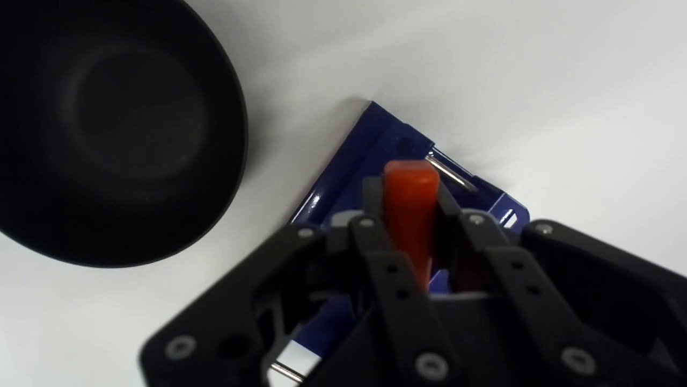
- true distance the spot at (444, 110) to the spot at (131, 270): 279 mm
- bowl in frame: Y
- the spot at (439, 70) z distance from camera: 283 mm
